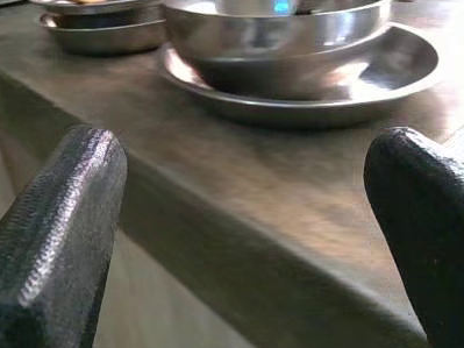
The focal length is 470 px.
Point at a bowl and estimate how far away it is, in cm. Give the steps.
Location: (279, 29)
Endpoints: (169, 36), (377, 36)
Size in pixels = 377 - 169 = 208 px
Actual size ≈ 12.0 cm
Distance = focal length * actual size / size in pixels = 470 * 12.0 / 208 = 27.1 cm
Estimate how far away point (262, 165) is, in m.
0.237
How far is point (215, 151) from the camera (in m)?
0.252
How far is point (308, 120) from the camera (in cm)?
24.9
